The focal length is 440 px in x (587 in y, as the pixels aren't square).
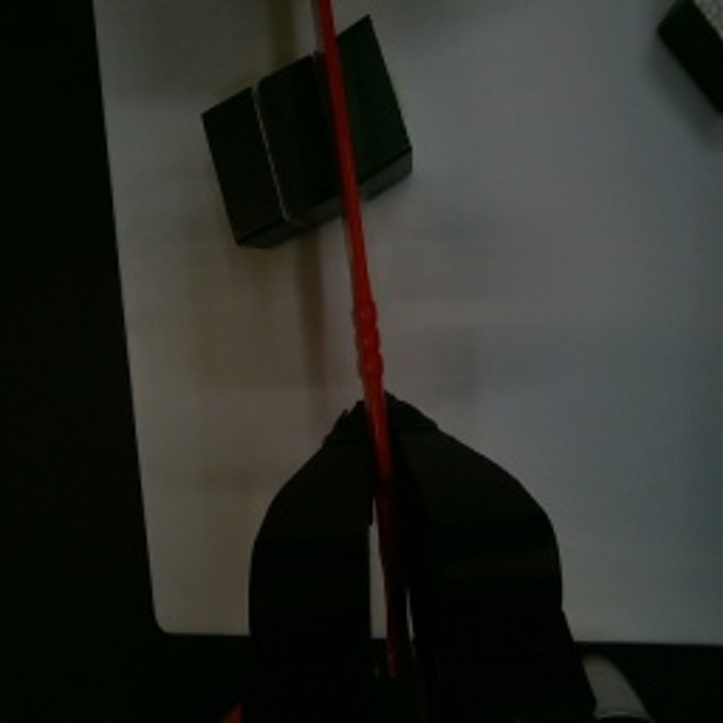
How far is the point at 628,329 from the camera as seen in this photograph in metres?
0.19

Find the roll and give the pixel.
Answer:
[306, 148]

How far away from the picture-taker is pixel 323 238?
0.649 ft

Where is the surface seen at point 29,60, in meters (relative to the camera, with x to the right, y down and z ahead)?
(-0.159, -0.107, 0.208)

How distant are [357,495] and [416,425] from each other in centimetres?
3.2

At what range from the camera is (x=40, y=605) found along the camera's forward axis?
232mm

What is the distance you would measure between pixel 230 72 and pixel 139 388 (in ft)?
0.39

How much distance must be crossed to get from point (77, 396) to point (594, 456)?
9.71 inches

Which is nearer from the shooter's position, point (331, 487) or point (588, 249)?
point (331, 487)

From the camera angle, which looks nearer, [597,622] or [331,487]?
[331,487]

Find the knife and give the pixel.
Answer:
(354, 255)

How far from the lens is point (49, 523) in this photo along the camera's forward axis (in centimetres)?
22.7

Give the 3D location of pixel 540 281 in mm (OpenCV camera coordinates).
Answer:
(75, -26, 188)

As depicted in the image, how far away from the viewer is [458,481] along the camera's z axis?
3.40 inches

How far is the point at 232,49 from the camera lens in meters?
0.20

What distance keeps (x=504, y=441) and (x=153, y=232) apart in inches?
6.98

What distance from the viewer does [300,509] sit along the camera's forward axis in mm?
81

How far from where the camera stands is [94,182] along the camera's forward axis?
208 millimetres

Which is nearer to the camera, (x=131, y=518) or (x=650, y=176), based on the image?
(x=650, y=176)
